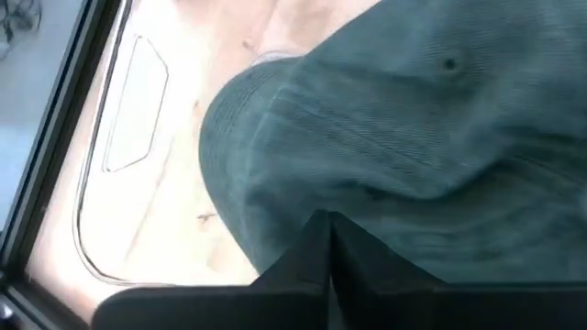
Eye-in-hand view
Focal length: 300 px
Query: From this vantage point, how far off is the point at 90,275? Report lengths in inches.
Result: 10.9 in.
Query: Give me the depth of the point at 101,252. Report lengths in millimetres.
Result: 276 mm.
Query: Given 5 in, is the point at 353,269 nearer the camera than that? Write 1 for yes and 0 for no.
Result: 1
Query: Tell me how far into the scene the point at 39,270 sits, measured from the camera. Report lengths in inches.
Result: 11.6 in.
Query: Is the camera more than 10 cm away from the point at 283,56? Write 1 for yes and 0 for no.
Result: 1
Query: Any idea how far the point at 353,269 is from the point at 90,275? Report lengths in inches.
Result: 12.0 in.
